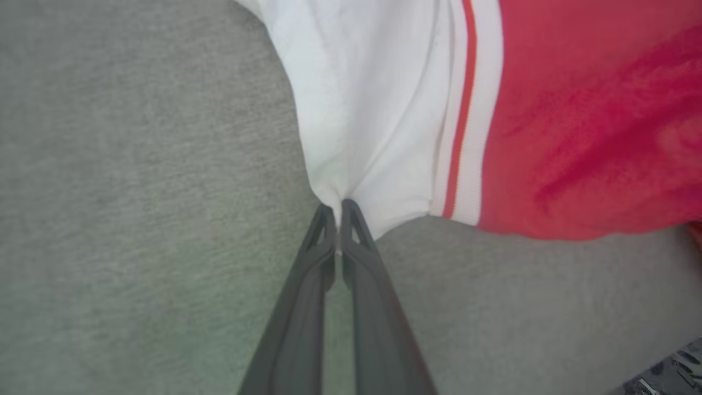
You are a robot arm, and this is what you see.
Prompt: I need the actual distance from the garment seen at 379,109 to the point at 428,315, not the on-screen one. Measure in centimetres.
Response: Just about 8.5 centimetres.

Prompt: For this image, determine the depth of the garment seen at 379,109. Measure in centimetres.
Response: It's roughly 10.5 centimetres from the lens.

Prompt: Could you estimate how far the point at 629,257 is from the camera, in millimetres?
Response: Approximately 117 millimetres.

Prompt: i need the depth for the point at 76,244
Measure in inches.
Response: About 3.8 inches.

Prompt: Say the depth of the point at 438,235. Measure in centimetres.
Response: Roughly 10.8 centimetres from the viewpoint.

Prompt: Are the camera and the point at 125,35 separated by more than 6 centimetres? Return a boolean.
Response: true

